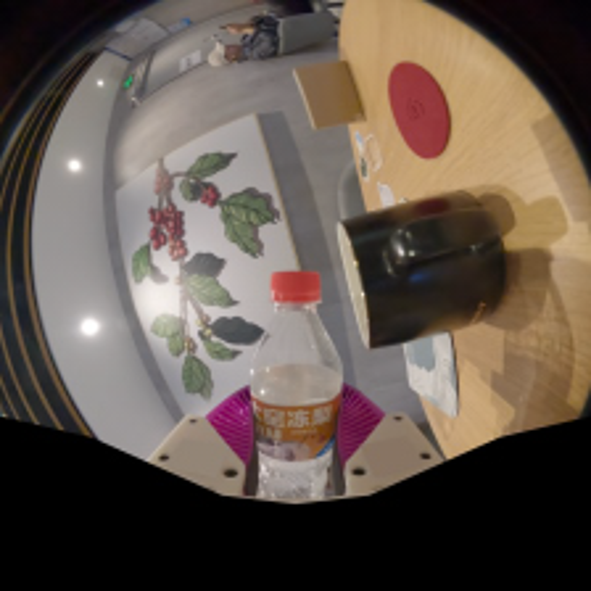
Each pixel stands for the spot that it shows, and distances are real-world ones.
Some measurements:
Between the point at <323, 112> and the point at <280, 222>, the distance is 94.0 cm.
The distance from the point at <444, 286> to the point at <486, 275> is 3.0 cm.
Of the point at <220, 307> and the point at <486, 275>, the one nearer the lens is the point at <486, 275>.
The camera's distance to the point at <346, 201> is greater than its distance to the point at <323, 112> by 68.6 cm.
